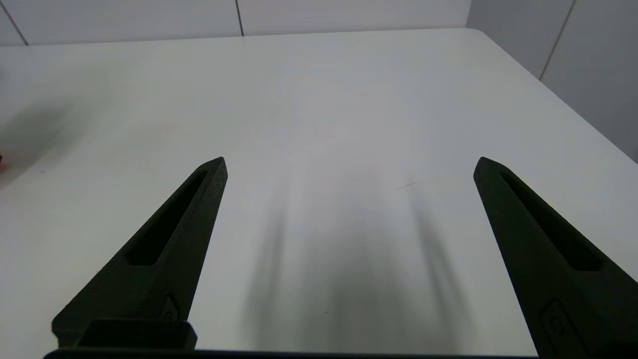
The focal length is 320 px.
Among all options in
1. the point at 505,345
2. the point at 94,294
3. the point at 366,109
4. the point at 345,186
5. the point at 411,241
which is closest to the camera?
the point at 94,294

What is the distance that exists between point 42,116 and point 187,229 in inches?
16.03

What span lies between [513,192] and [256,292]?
6.65 inches

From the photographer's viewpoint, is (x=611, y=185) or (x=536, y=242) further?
(x=611, y=185)

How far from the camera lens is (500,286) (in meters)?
0.218

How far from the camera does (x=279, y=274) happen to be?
0.227 meters

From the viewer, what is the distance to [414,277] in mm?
224

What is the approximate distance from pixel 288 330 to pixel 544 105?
0.375 meters

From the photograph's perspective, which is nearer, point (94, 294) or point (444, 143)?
point (94, 294)

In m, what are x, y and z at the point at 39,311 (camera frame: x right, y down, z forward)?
(-0.184, 0.085, 0.210)

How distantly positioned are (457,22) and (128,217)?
0.590m

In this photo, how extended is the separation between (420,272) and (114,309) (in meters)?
0.198

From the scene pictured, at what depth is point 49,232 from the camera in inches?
9.97

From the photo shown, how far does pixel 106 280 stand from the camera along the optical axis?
78mm

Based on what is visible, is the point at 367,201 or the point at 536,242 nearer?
the point at 536,242

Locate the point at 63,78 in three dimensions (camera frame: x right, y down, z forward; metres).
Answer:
(-0.357, -0.143, 0.445)

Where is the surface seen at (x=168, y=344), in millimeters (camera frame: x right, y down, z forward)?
(-31, 34, 66)

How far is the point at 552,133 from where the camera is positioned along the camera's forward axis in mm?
332

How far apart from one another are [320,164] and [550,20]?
38.8cm

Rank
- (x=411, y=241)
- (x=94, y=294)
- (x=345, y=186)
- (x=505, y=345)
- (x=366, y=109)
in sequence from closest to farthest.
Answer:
(x=94, y=294), (x=505, y=345), (x=411, y=241), (x=345, y=186), (x=366, y=109)

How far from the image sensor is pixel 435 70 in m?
0.443

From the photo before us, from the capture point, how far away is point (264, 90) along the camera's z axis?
1.356ft

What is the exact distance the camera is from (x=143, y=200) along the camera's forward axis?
0.911 ft
